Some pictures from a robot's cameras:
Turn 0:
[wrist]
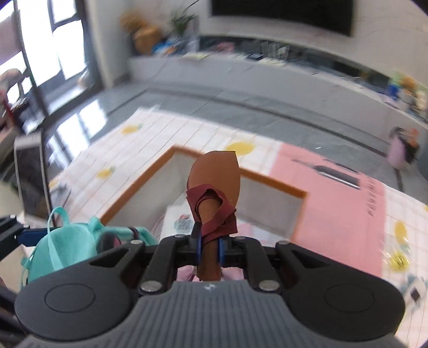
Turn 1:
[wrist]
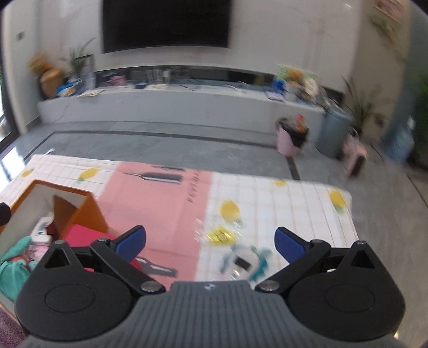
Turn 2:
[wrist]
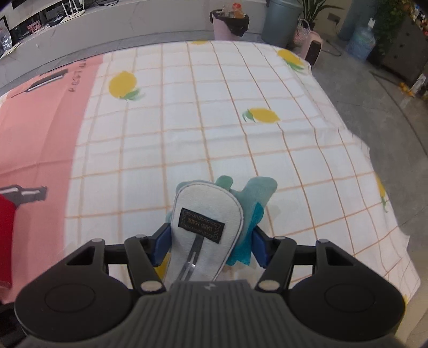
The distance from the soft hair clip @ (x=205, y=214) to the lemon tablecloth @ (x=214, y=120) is 5.8 in.
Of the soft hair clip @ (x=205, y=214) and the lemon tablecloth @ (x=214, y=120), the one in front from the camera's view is the soft hair clip.
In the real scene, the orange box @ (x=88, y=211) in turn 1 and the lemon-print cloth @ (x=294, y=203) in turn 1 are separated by 18.9 in, point to point.
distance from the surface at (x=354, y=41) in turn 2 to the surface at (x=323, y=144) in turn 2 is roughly 87.2 in
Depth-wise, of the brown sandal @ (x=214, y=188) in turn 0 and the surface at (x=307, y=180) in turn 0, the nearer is the brown sandal @ (x=214, y=188) in turn 0.
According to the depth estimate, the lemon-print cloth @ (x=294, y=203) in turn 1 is 19.5 in from the camera.
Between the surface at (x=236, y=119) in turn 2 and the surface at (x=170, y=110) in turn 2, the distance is 3.3 in.
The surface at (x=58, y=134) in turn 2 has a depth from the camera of 8.3 in.
